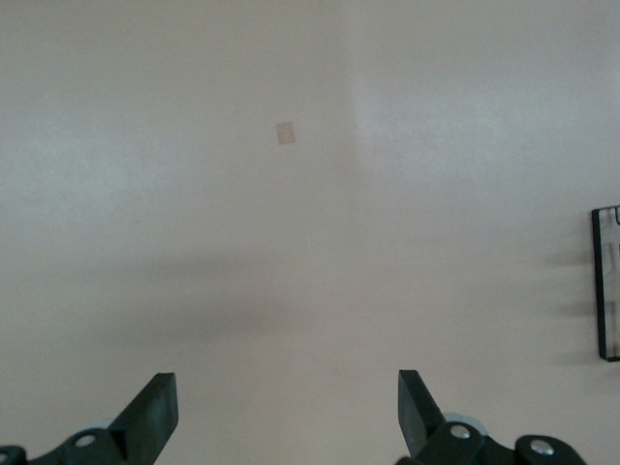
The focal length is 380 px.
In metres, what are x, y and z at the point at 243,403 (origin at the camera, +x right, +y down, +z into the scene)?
(-0.108, 0.259, 0.581)

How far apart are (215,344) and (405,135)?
0.417 m

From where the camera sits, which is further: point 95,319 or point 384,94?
point 95,319

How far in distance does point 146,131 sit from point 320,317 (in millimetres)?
370

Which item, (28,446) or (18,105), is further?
(28,446)

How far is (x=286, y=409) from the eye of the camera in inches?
22.80

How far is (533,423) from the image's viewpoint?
567 mm

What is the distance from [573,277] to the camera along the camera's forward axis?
54.0 cm

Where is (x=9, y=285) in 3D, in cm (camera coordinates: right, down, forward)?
(-46.8, 7.5, 57.3)

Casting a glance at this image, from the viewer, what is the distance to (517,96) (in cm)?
51.4

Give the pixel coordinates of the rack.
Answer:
[606, 285]

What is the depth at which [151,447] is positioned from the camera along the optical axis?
0.128 meters

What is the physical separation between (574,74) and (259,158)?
44.9 cm

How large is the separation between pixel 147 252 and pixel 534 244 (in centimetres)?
56.6

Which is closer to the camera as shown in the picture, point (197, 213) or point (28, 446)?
point (197, 213)

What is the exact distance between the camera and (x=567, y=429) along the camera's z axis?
567mm

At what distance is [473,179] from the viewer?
0.529m

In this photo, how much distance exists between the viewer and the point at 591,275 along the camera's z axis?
53.8 centimetres
